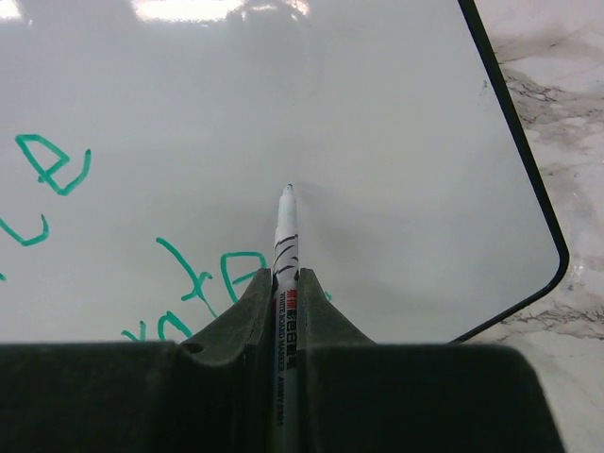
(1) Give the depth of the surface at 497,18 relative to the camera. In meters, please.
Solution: Estimated at 0.280 m.
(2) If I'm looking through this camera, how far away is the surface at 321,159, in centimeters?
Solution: About 18.2 cm from the camera.
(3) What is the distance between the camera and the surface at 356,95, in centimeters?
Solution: Maybe 17.1 cm.
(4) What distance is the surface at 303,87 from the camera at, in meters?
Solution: The surface at 303,87 sits about 0.168 m away.
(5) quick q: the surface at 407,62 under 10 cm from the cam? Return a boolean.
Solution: False
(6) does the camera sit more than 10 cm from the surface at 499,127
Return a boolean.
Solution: True
